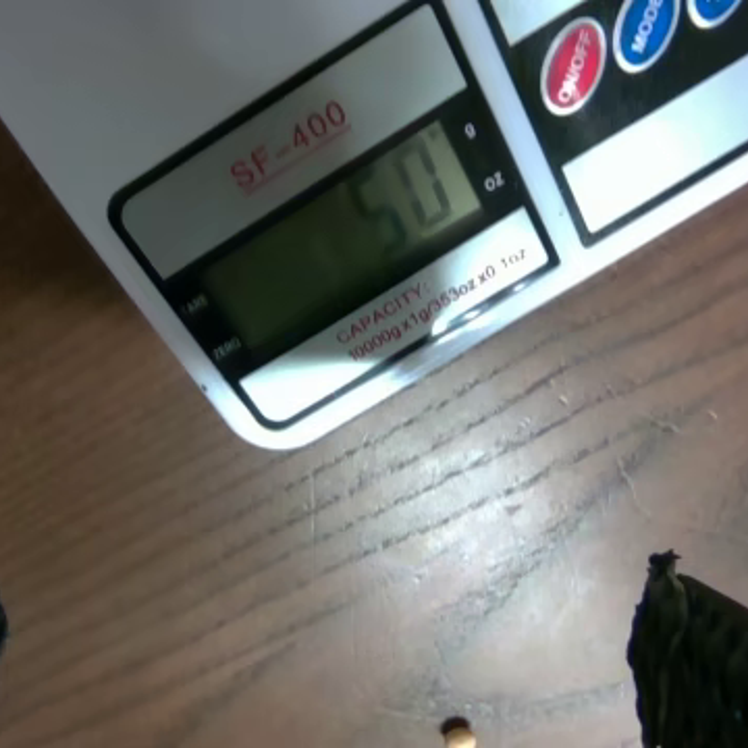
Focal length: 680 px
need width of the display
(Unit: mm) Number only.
20
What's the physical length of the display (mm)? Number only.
52
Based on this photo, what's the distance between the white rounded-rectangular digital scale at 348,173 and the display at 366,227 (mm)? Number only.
10
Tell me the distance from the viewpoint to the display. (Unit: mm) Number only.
126
